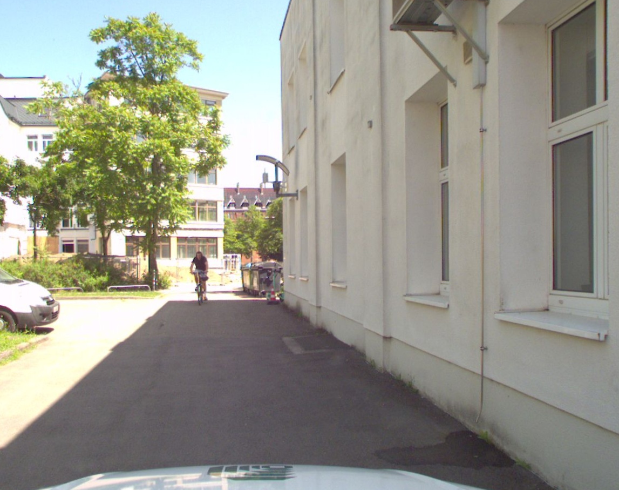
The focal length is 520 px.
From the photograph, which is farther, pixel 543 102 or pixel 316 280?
pixel 316 280

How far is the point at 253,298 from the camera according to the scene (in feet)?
66.6

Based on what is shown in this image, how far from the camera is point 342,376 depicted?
6682mm

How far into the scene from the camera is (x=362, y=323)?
766 centimetres

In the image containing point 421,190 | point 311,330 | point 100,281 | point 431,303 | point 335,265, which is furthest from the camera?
point 100,281

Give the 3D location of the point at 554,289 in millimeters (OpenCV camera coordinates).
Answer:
(1865, 349, 4329)

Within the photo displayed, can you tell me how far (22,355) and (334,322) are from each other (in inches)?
221

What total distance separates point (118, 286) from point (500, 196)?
20.8 meters

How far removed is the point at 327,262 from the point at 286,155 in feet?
21.3

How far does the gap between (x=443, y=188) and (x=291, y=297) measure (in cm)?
1071

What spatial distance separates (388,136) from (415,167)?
642 millimetres

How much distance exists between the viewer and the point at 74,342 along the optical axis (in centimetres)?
955

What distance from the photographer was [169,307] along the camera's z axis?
16486 millimetres

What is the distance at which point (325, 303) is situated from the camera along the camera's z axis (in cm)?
1080

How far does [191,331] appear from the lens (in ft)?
36.1

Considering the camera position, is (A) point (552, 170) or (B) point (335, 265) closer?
(A) point (552, 170)

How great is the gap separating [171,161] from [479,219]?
23.1m

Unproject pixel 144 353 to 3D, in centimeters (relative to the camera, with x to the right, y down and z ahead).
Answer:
(-280, 180, 849)

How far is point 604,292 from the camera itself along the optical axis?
3225mm

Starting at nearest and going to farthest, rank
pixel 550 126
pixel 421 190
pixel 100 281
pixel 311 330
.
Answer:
pixel 550 126 < pixel 421 190 < pixel 311 330 < pixel 100 281

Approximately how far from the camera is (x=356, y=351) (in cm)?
825

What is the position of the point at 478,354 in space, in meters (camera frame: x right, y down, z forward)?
(1.40, 0.92, 4.62)

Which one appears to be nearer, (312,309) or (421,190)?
(421,190)
